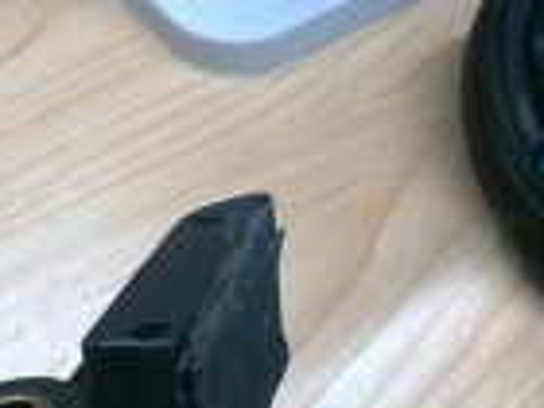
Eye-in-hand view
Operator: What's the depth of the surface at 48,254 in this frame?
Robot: 207 mm
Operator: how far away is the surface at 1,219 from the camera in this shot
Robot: 213 mm
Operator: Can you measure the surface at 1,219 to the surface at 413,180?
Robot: 100 mm
